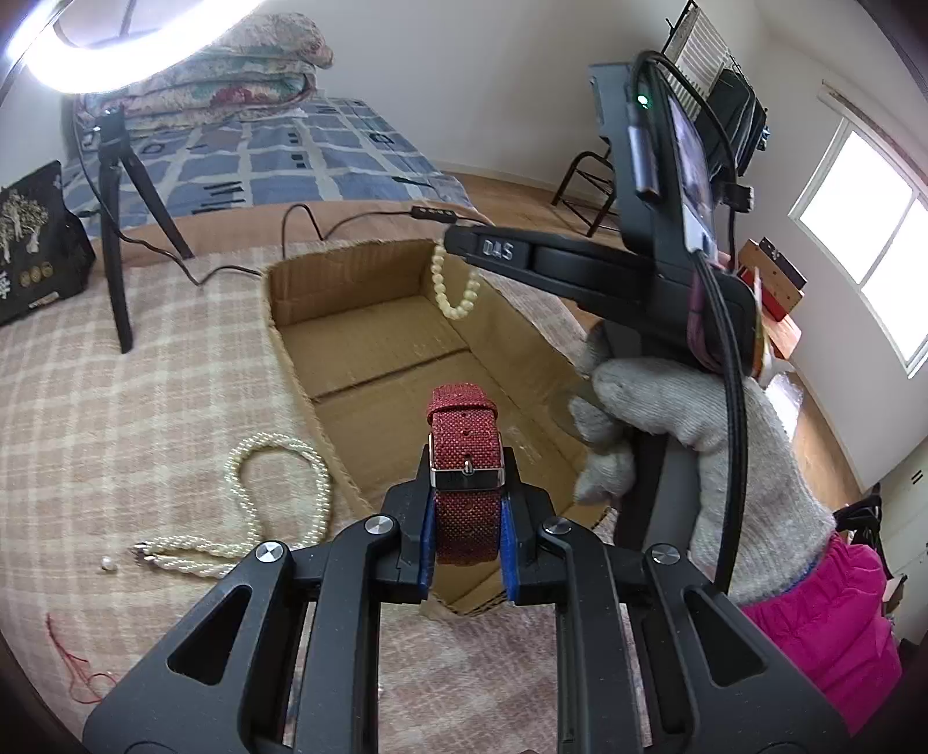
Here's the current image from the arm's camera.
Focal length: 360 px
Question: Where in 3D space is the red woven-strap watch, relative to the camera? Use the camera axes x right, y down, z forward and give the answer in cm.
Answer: (0.0, 2.1, 9.4)

